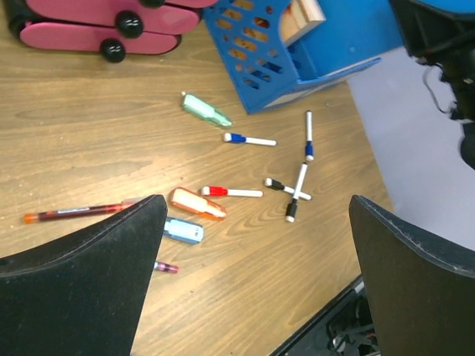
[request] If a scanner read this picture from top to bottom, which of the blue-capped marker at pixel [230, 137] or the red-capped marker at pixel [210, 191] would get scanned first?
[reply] the blue-capped marker
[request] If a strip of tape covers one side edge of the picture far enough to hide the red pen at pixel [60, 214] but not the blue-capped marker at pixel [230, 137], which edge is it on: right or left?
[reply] left
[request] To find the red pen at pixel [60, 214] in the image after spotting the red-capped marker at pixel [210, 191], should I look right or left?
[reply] left
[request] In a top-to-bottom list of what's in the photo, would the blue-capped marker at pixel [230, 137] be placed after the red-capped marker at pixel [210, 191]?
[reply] no
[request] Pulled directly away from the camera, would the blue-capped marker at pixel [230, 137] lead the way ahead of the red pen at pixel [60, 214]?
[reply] yes
